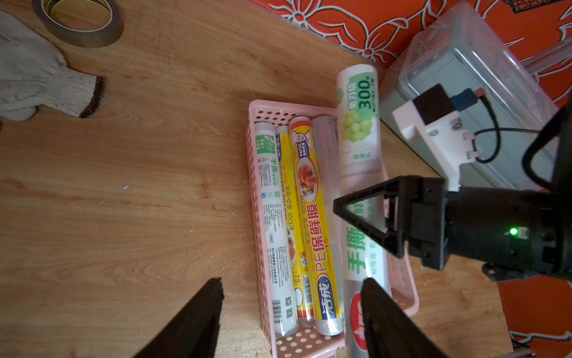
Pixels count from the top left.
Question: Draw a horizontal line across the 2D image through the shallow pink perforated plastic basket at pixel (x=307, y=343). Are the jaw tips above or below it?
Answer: The jaw tips appear above the shallow pink perforated plastic basket at pixel (x=307, y=343) in the 2D image.

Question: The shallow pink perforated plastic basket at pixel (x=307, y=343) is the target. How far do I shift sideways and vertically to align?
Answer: Go 2.5 cm right and 22.2 cm down.

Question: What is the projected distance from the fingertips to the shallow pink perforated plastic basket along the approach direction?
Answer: About 8.0 cm.

